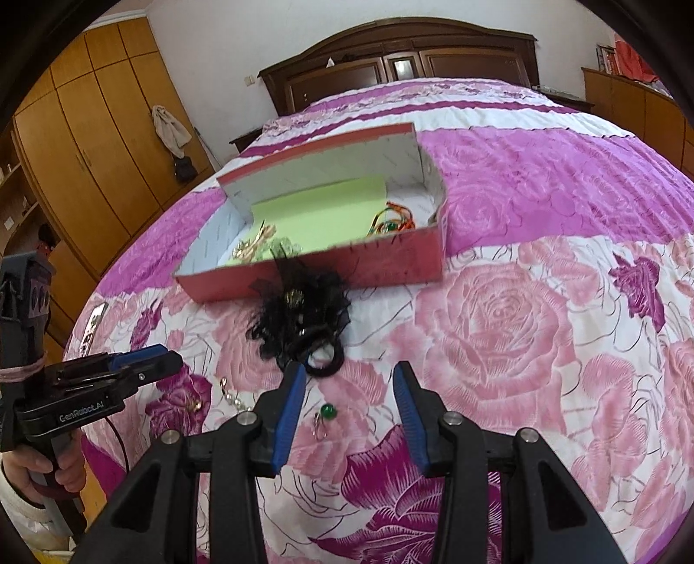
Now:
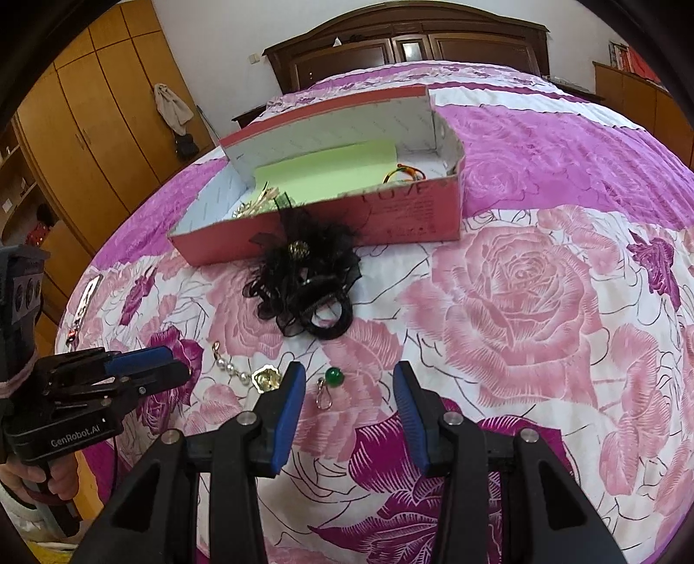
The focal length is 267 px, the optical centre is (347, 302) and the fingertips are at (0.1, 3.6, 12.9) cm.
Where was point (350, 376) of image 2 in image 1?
[342, 410]
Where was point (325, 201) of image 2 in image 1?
[317, 252]
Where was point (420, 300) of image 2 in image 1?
[403, 342]
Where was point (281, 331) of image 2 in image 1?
[281, 370]
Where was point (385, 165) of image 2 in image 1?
[375, 202]
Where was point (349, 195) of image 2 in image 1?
[338, 247]
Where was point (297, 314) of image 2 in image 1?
[295, 357]
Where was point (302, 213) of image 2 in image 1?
[297, 263]
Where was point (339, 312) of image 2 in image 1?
[332, 353]
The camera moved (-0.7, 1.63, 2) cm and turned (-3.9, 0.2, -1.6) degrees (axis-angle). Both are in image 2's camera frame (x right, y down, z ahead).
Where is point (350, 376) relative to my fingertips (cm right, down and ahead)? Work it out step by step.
In image 1: (342, 410)
Lens distortion: too large to triangulate
Estimated depth ≈ 13.6 cm
Right of the camera = (x − centre x) × depth / focal length = (350 − 347) × 13.6 / 267 = 0.2 cm
Down from the camera = (y − centre y) × depth / focal length = (376 − 302) × 13.6 / 267 = 3.8 cm
Offset = (right, down, depth) − fingertips = (0.2, 3.8, 13.6) − (0.1, 3.6, 12.9) = (0.1, 0.2, 0.7) cm
If I closed now, would that point be between the fingertips? maybe
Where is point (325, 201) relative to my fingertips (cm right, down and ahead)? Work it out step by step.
In image 1: (317, 252)
Lens distortion: too large to triangulate
Estimated depth ≈ 16.1 cm
Right of the camera ≈ -1.4 cm
Down from the camera ≈ -6.4 cm
Offset = (right, down, depth) − fingertips = (-1.4, -6.4, 16.1) − (0.1, 3.6, 12.9) = (-1.5, -10.0, 3.2) cm
If I closed now, would that point be between the fingertips? no
